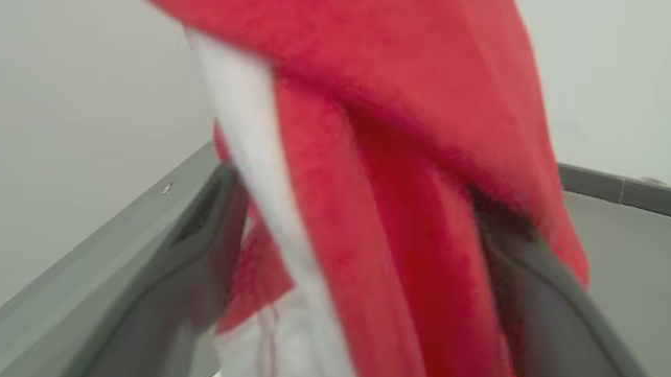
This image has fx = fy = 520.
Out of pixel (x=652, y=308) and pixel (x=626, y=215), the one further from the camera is pixel (x=626, y=215).
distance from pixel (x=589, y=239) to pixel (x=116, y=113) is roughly 71 cm
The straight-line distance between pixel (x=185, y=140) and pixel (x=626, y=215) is 70 cm.
